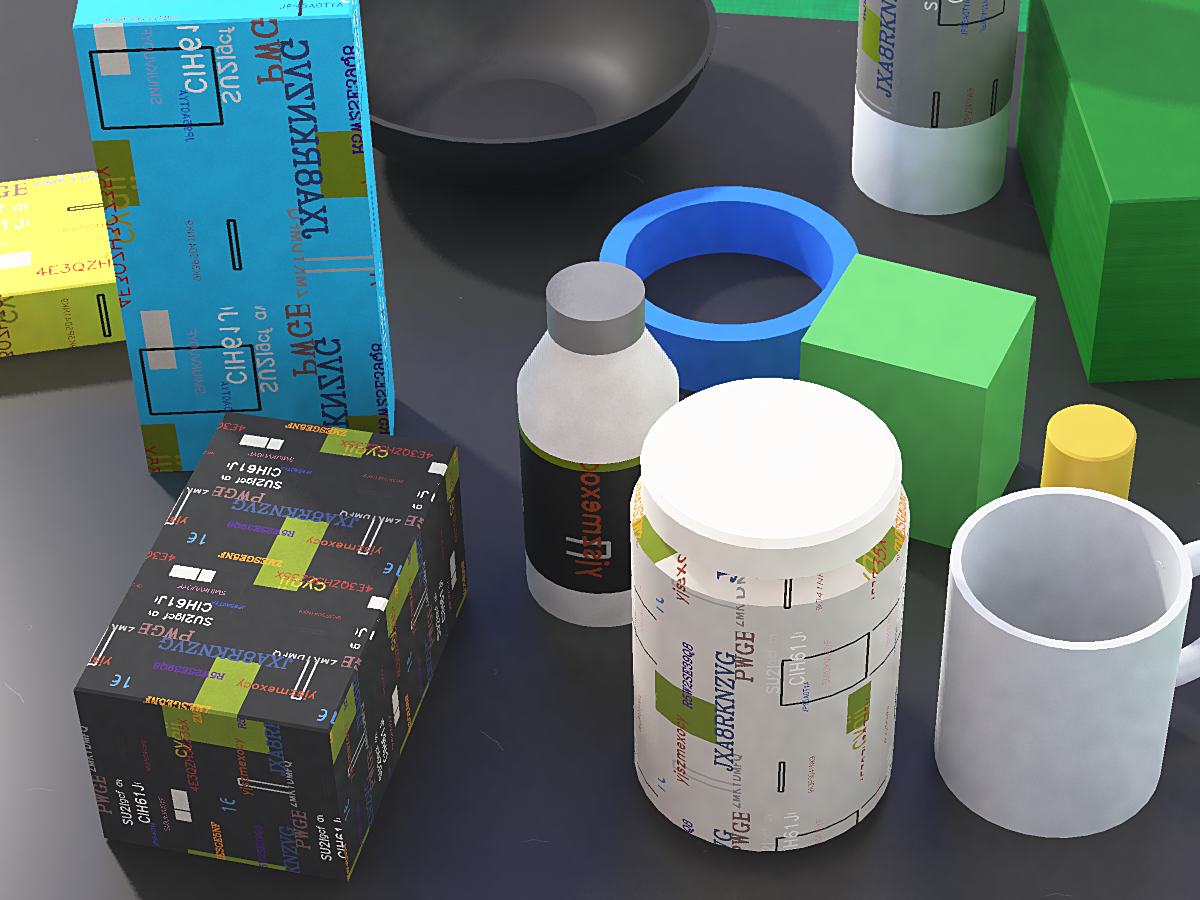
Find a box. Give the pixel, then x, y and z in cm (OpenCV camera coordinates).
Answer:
[239, 213], at (-11.6, -7.6, 86.4)

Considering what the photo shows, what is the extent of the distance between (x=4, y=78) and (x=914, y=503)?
0.462 m

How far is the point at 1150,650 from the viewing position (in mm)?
756

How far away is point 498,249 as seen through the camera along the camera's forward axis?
3.378 ft

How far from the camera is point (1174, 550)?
2.554 feet

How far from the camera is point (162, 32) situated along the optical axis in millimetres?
819

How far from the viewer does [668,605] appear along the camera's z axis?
0.742m

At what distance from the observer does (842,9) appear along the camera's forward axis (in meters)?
2.389

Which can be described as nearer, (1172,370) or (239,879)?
(239,879)

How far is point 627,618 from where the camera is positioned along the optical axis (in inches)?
34.25

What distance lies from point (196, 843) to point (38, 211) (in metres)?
0.308

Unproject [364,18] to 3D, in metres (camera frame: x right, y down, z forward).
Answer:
(-0.096, -0.177, 1.100)

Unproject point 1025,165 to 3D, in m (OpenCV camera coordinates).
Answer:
(0.167, -0.112, 1.057)

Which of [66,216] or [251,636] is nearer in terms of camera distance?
[251,636]

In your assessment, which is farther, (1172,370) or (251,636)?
(1172,370)

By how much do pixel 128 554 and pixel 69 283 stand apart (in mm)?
123

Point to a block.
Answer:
(930, 380)

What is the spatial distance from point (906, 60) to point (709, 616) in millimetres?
338

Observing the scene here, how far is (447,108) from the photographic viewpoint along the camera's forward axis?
109.8cm
